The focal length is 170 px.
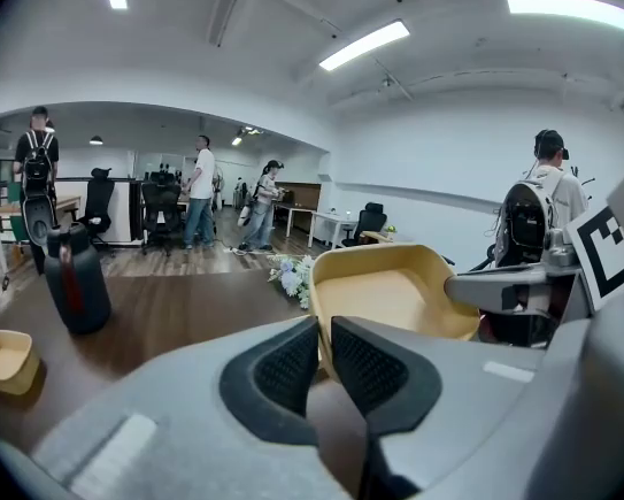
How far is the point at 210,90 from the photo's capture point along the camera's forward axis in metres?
1.81

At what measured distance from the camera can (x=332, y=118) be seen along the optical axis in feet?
10.16

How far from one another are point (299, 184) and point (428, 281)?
513.6cm

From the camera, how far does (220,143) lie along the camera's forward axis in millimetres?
4653

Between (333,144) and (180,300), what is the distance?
154.09 inches

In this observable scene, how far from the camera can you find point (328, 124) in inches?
122.13

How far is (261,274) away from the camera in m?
0.65

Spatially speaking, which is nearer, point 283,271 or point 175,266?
point 283,271

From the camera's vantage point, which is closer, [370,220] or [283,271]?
[283,271]

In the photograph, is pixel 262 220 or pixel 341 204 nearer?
pixel 262 220

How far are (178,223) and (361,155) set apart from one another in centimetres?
330.9

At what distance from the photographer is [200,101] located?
5.956 feet

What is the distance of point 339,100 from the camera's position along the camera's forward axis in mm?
2722

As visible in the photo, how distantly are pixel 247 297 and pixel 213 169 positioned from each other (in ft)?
8.80

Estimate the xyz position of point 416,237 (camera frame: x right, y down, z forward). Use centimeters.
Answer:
(161.8, -17.4, 241.1)

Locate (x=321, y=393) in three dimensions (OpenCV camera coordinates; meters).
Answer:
(0.013, 0.249, 0.256)

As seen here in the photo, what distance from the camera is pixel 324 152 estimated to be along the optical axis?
3518 mm

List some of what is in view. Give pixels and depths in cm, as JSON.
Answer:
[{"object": "held container", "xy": [386, 292], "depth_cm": 17.0}]
